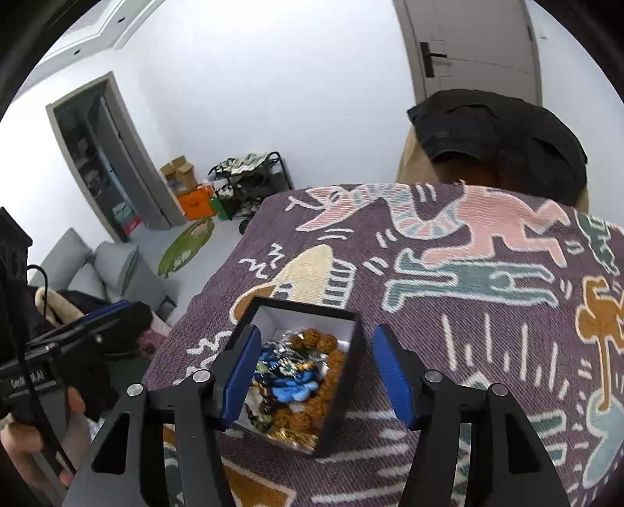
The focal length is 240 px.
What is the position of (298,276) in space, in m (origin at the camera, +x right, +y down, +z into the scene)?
(-0.023, 0.010, 0.311)

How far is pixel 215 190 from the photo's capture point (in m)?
1.904

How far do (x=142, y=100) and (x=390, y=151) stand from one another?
7.975 ft

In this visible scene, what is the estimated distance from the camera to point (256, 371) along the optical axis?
0.622 ft

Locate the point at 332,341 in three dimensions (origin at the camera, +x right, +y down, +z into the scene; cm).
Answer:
(1.5, 6.4, 20.7)

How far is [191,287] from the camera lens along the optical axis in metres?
1.575

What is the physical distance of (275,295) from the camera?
0.297 metres

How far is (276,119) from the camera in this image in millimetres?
1483

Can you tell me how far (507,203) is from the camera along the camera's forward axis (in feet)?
0.863

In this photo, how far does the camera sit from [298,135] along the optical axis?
154.1 cm

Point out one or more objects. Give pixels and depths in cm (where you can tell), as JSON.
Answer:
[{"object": "sofa", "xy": [97, 269]}, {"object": "patterned purple cloth", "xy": [487, 312], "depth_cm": 20.2}, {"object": "black jacket", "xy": [499, 128], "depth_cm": 34.7}]

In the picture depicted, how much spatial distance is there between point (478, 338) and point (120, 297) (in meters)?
1.547

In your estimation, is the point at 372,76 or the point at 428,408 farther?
the point at 372,76

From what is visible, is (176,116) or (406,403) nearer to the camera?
(406,403)

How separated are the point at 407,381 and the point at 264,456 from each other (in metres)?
0.175

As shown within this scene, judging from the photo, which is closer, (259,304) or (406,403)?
(406,403)

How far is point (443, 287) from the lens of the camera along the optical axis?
0.790ft

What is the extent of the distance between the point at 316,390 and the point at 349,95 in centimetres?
159.8
